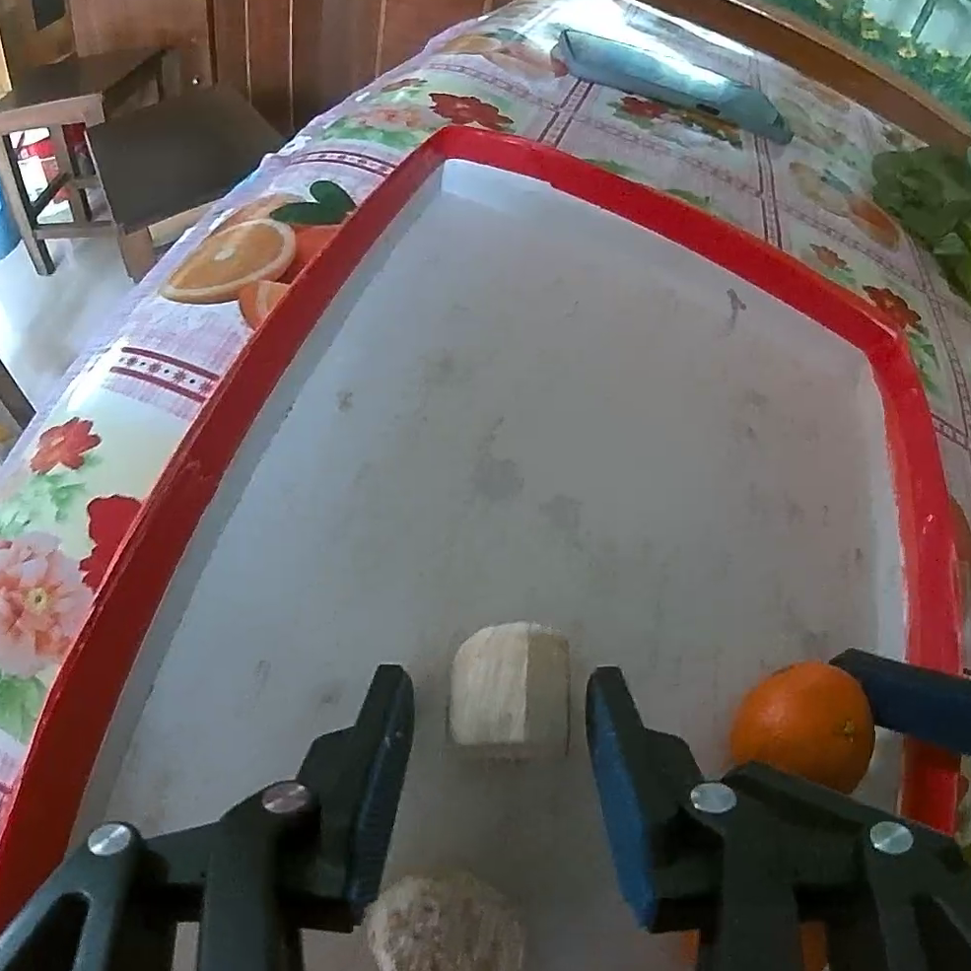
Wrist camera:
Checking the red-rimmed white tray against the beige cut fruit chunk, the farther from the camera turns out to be the red-rimmed white tray.
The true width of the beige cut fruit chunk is 2 cm.
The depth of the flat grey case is 30 cm.
